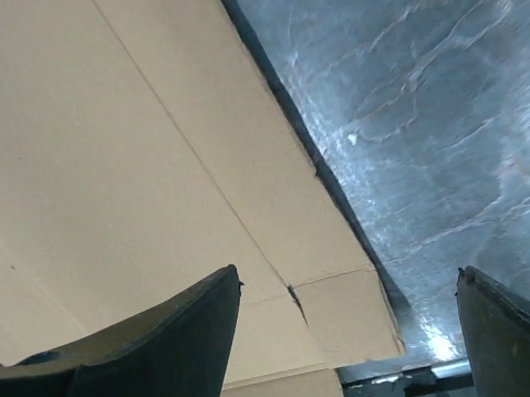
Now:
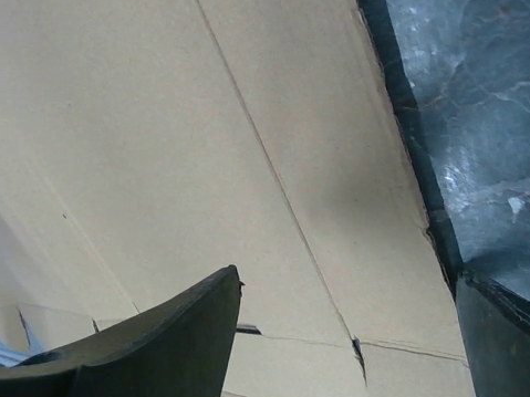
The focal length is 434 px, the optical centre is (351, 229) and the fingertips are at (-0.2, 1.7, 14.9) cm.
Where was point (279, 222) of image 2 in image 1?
[214, 205]
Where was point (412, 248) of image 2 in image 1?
[310, 191]
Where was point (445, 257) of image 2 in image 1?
[330, 189]
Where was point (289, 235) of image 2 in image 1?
[223, 214]
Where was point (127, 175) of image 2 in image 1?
[76, 205]
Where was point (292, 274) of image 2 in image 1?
[231, 247]
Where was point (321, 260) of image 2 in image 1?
[251, 226]
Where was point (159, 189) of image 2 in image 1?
[106, 208]
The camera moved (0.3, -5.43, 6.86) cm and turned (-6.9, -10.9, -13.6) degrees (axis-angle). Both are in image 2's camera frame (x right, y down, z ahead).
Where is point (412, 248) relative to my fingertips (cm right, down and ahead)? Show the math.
In image 1: (310, 191)
Lens distortion: small
Without the rotation = (310, 191) rotated by (6.9, 10.9, 13.6) degrees = (409, 139)
Shift in y = 139 − 248 = -109 px
Pixels from centre = 139 − 229 = -90 px
Depth = (focal length × move down − pixels from centre × move ahead) ÷ shift = (434 × (-5.43) − (-90) × 6.86) ÷ (-109) = (-2356.62 − (-617.4)) ÷ (-109) = -1739.22 ÷ (-109) = 16.0 cm
Right of the camera = (x − centre x) × depth ÷ focal length = (412 − 351) × 16.0 ÷ 434 = 2.2 cm
Down from the camera = (y − centre y) × depth ÷ focal length = (248 − 229) × 16.0 ÷ 434 = 0.7 cm
From the fingertips = (right, down, depth) − fingertips = (2.2, 0.7, 16.0) − (-0.2, 1.7, 14.9) = (2.4, -1.0, 1.1) cm
Would the fingertips close on that exact spot? maybe
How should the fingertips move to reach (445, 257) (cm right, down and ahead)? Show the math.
In image 1: (330, 189)
Lens distortion: small
Without the rotation = (330, 189) rotated by (6.9, 10.9, 13.6) degrees = (429, 141)
Shift in y = 141 − 257 = -116 px
Pixels from centre = 141 − 229 = -88 px
Depth = (focal length × move down − pixels from centre × move ahead) ÷ shift = (434 × (-5.43) − (-88) × 6.86) ÷ (-116) = (-2356.62 − (-603.68)) ÷ (-116) = -1752.94 ÷ (-116) = 15.1 cm
Right of the camera = (x − centre x) × depth ÷ focal length = (445 − 351) × 15.1 ÷ 434 = 3.3 cm
Down from the camera = (y − centre y) × depth ÷ focal length = (257 − 229) × 15.1 ÷ 434 = 1.0 cm
From the fingertips = (right, down, depth) − fingertips = (3.3, 1.0, 15.1) − (-0.2, 1.7, 14.9) = (3.5, -0.7, 0.2) cm
Would the fingertips close on that exact spot? maybe
